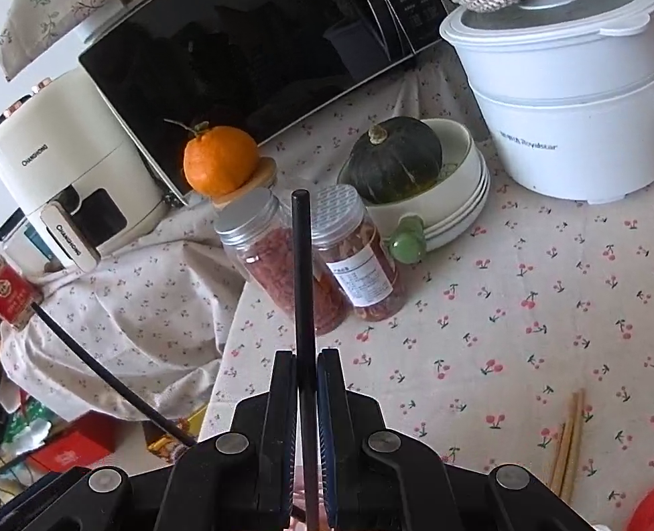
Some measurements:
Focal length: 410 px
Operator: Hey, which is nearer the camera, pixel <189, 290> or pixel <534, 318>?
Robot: Looks like pixel <534, 318>.
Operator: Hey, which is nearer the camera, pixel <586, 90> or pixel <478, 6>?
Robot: Looks like pixel <586, 90>.
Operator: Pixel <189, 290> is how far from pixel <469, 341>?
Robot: The distance is about 42.3 cm.
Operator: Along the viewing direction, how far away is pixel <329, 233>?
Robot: It's roughly 31.8 cm from the lens.
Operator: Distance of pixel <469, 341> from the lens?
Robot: 31.9 cm.
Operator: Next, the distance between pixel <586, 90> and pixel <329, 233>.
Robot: Close to 23.8 cm.
